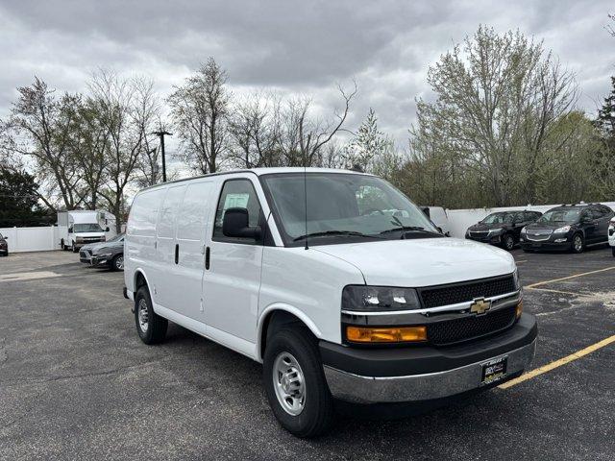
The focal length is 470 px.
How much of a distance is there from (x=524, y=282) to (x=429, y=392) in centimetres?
806

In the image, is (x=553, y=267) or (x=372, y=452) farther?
(x=553, y=267)

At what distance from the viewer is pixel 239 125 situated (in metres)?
32.6

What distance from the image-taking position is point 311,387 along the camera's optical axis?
10.4 feet

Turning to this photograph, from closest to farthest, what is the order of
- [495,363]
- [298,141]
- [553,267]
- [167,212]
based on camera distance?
[495,363], [167,212], [553,267], [298,141]

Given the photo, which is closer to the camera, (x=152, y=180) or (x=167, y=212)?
(x=167, y=212)

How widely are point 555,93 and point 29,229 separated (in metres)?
40.8

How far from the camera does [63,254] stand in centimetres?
3142

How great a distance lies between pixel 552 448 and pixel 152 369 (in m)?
3.97

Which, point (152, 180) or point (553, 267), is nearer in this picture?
point (553, 267)

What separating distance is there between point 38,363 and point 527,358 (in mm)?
5390

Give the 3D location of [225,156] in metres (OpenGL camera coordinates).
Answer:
(-5.88, 5.33, -33.62)

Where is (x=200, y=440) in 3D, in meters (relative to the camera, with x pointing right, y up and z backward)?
(-0.80, -1.56, -3.50)

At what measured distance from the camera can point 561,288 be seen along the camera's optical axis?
897 cm

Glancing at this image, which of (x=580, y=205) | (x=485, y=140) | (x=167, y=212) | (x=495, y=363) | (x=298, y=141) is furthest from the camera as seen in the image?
(x=298, y=141)

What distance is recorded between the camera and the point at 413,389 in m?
2.84

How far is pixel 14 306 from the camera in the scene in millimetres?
10148

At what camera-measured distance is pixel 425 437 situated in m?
3.39

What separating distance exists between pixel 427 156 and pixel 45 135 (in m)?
32.4

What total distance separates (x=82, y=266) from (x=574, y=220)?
19.7 m

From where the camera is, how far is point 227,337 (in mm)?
4262

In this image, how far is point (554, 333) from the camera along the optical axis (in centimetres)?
588

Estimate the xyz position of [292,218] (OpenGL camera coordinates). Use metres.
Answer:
(-0.12, 0.10, -3.77)
